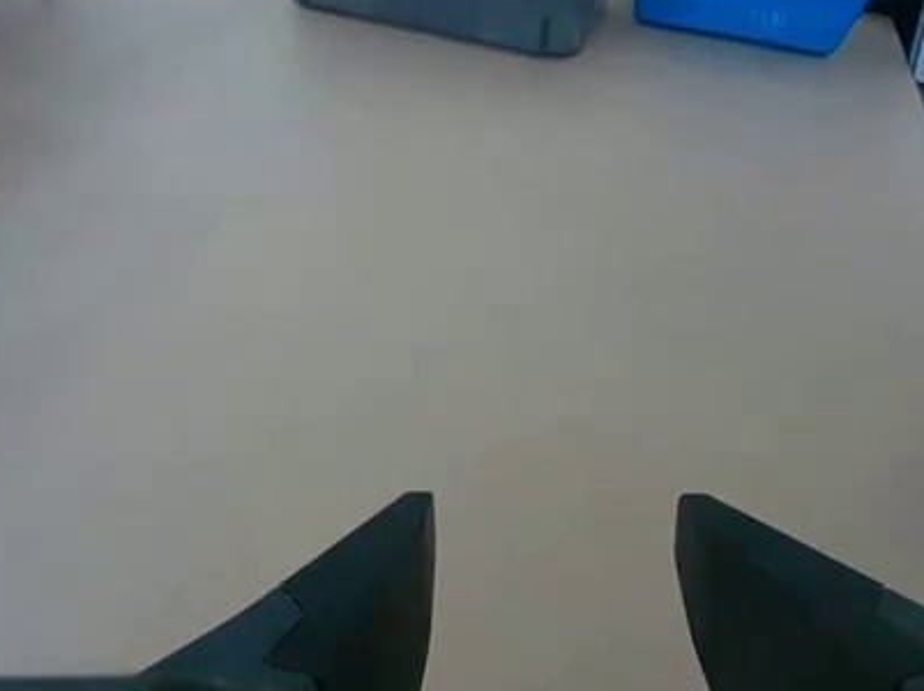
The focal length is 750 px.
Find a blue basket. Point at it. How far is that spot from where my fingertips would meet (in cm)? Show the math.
Where the fingertips would meet: pixel (559, 525), depth ≈ 11.0 cm
Blue basket: pixel (793, 10), depth ≈ 49.5 cm
Ahead = object depth - fingertip depth = 49.5 - 11.0 = 38.5 cm
Right of the fingertips ≈ 19.3 cm
Down from the fingertips ≈ -27.6 cm
Total distance = √(ahead² + right² + down²) = √(38.5² + 19.3² + (-27.6)²) = 51.2 cm
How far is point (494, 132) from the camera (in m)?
0.402
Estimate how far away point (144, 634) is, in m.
0.184
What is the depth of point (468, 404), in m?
0.258
